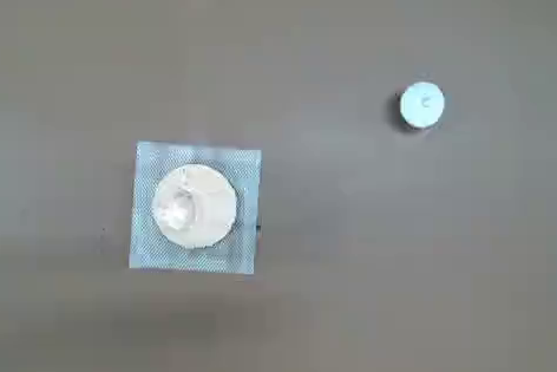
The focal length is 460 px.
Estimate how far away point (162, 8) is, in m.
0.56
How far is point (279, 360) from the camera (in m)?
0.60
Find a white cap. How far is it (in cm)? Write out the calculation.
Pixel: (421, 102)
Edge pixels: (422, 82), (422, 128)
Span in the image = 128 - 82 = 46 px
True span: about 5.2 cm
Distance from the camera = focal length * true span / span in the image = 460 * 5.2 / 46 = 52.0 cm
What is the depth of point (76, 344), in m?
0.60
